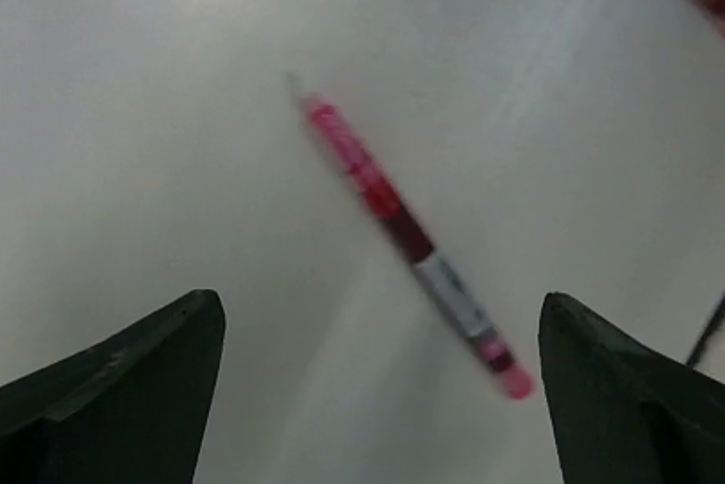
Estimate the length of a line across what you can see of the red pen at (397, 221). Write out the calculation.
True size ≈ 12.4 cm
Edges: (292, 75), (524, 397)
Size in pixels = √((524 - 292)² + (397 - 75)²) = 397 px
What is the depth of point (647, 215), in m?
0.224
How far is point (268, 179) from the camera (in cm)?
19.4
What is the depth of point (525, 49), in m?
0.202
